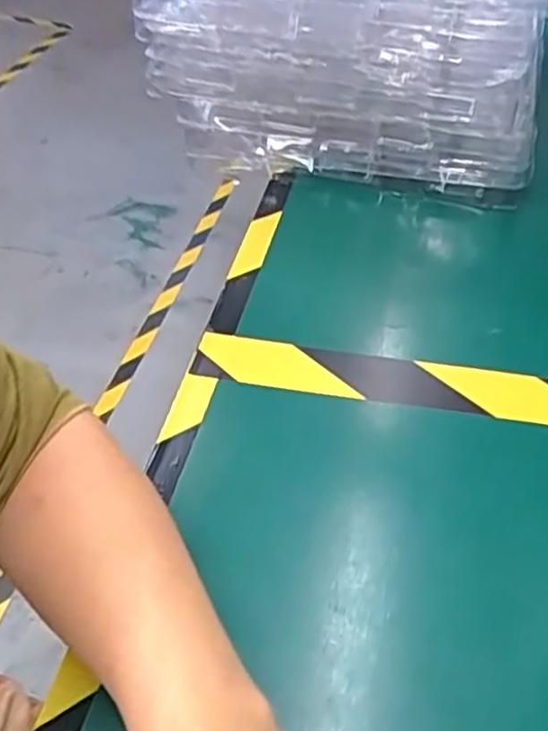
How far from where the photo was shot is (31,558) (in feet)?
1.02

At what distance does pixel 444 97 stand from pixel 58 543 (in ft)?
1.38

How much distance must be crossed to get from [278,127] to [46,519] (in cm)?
40.1

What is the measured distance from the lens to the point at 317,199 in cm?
61.4

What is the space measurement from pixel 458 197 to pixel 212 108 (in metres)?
0.22

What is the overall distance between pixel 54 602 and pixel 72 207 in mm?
1952

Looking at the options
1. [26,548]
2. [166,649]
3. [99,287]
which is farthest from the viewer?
[99,287]

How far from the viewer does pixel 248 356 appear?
448mm

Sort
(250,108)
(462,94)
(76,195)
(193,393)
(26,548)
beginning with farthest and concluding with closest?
(76,195)
(250,108)
(462,94)
(193,393)
(26,548)

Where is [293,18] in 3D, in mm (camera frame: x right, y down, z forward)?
(15, -248, 500)

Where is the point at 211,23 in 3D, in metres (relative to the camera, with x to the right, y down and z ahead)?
(-0.045, -0.254, 0.526)

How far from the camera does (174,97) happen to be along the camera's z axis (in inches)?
23.10

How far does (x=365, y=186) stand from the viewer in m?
0.59

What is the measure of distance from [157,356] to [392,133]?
3.577 feet

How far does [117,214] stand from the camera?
78.31 inches

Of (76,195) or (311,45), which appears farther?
(76,195)

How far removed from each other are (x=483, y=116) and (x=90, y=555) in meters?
0.43

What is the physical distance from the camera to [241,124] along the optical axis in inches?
23.25

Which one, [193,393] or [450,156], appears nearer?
[193,393]

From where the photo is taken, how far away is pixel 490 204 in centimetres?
56.8

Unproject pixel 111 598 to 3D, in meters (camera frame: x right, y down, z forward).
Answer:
(-0.061, 0.088, 0.269)

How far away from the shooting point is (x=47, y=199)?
2.15 meters

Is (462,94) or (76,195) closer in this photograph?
(462,94)
